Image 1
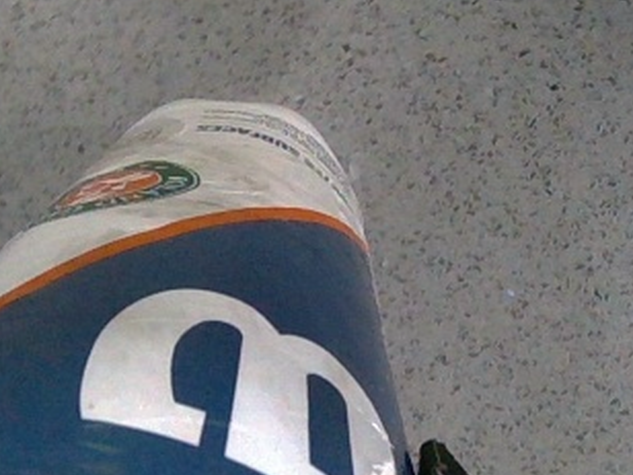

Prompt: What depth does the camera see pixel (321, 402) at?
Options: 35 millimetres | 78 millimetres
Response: 78 millimetres

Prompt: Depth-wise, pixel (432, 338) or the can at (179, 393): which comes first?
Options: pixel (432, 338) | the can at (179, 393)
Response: the can at (179, 393)

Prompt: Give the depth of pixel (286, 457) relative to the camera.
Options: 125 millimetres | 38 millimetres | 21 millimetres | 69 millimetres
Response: 69 millimetres

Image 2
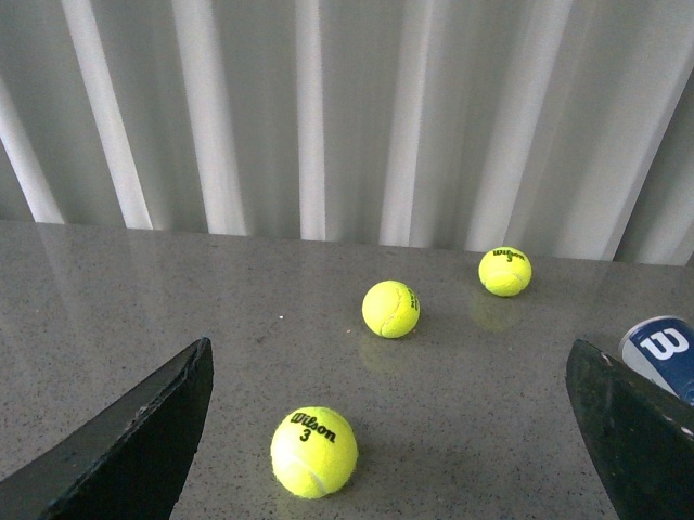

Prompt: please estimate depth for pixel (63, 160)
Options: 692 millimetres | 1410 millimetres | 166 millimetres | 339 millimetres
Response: 692 millimetres

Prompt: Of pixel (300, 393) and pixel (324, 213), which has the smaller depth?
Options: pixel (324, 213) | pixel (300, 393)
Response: pixel (300, 393)

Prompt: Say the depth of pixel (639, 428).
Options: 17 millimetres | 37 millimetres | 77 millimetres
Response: 77 millimetres

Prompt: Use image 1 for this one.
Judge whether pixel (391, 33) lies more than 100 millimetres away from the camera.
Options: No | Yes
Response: Yes

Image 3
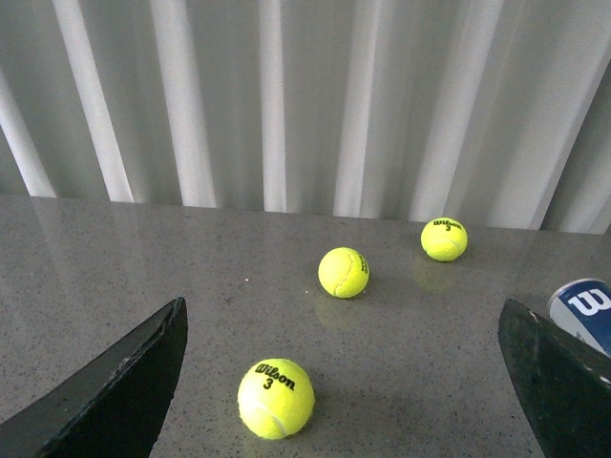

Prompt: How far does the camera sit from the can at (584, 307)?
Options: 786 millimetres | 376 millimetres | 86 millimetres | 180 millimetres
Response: 376 millimetres

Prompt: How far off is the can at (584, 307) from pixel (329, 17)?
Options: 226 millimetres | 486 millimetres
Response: 486 millimetres

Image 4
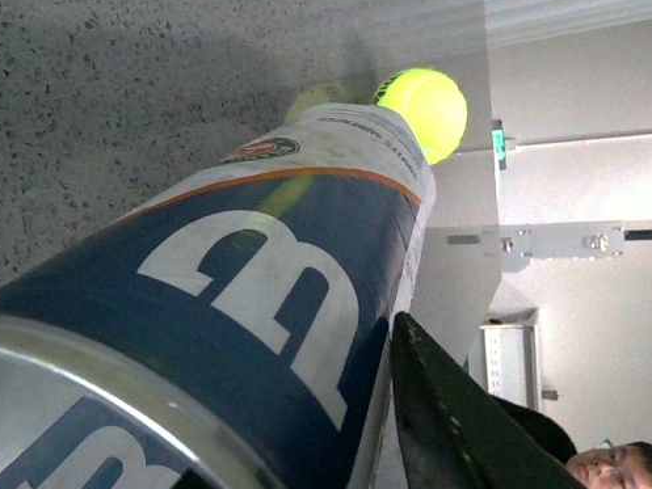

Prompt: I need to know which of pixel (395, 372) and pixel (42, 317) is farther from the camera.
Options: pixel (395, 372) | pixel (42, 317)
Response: pixel (395, 372)

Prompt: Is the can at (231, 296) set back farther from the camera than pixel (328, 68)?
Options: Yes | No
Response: No

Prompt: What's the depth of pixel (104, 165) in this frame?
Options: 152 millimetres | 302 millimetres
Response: 152 millimetres

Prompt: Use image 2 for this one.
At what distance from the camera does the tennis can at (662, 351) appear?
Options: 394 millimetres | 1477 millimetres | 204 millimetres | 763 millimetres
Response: 394 millimetres

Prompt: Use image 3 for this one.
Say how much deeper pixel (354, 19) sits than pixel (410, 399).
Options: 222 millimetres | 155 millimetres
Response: 155 millimetres

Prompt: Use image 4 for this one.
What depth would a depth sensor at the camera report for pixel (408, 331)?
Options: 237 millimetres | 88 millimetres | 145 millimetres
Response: 88 millimetres

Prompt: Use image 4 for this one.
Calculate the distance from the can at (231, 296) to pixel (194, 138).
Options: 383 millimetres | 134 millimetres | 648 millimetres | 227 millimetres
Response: 134 millimetres

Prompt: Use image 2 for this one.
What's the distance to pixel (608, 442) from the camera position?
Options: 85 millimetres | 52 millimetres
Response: 85 millimetres

